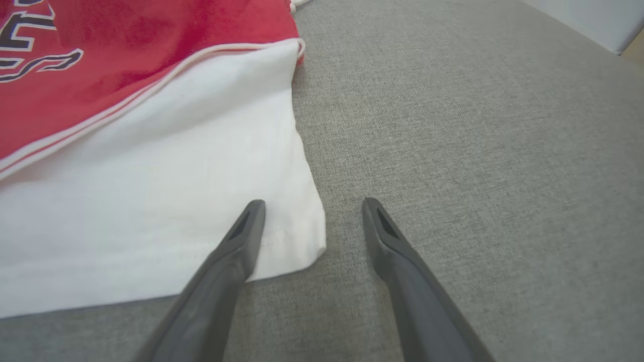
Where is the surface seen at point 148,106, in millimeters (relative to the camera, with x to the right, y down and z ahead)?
(-76, -41, 105)

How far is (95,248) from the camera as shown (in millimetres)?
94

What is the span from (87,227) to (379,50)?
0.587 ft

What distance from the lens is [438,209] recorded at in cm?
10.4

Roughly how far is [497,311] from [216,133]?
0.448 feet

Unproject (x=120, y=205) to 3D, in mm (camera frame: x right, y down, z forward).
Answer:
(-86, 2, 102)

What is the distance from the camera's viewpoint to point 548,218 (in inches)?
4.01

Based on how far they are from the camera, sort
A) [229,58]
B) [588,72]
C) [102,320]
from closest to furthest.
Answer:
[102,320]
[229,58]
[588,72]

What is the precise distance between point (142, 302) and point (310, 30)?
0.182 meters

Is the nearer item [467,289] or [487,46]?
[467,289]

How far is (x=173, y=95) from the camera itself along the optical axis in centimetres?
10.7

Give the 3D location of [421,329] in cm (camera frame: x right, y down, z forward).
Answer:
(2.5, 3.2, 6.1)

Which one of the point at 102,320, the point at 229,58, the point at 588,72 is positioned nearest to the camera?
the point at 102,320

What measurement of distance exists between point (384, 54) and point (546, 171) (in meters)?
0.110

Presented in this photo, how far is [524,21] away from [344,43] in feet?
0.520

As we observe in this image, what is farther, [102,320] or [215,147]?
[215,147]

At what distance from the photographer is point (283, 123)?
117mm

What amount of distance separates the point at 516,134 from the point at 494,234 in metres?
0.059

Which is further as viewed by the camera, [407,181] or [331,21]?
[331,21]

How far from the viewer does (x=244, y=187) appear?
4.22 inches

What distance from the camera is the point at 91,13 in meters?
0.127

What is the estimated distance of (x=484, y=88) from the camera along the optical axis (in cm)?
13.8

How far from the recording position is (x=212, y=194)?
10.7 centimetres
